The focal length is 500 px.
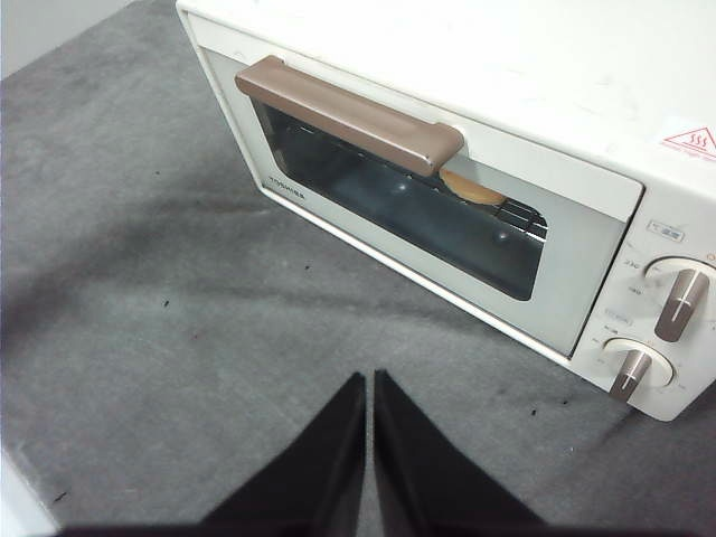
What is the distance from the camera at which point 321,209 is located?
431 mm

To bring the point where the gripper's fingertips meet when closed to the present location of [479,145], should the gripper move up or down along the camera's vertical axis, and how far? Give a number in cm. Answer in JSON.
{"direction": "up", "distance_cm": 8.5}

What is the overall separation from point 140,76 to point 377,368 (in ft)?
1.73

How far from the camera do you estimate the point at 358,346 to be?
1.283 ft

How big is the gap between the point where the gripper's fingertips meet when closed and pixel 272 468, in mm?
46

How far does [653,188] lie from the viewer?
0.625 ft

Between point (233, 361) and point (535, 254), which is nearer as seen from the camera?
point (535, 254)

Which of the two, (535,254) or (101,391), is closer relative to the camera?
(535,254)

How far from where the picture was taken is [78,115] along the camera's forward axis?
0.63 metres

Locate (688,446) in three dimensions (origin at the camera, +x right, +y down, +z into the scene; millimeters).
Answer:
(203, 114, 319)

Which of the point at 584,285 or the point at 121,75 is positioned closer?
the point at 584,285

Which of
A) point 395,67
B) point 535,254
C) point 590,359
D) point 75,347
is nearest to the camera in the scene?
point 395,67

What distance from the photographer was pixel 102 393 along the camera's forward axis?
39.9 centimetres

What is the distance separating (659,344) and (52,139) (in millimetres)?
659

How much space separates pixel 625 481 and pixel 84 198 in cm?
55.0

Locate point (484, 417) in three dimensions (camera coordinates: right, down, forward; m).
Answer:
(0.081, 0.104, 0.347)

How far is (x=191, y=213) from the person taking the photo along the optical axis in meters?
0.50

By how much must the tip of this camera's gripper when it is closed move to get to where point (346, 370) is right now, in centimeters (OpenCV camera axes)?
(-1.7, 4.9, 25.8)

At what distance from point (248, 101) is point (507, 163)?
0.22m

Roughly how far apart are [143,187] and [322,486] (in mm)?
525

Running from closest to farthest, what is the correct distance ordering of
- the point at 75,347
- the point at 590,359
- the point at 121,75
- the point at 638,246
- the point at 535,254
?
the point at 638,246 < the point at 535,254 < the point at 590,359 < the point at 75,347 < the point at 121,75

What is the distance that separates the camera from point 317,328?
406mm

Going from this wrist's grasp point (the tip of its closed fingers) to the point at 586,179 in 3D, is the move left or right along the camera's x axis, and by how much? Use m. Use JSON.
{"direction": "right", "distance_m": 0.089}

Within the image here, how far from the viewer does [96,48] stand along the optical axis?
71.9cm

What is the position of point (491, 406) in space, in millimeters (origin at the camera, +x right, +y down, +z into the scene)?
(86, 97, 350)

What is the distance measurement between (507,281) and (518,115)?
130 mm

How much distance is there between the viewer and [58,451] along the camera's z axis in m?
0.38
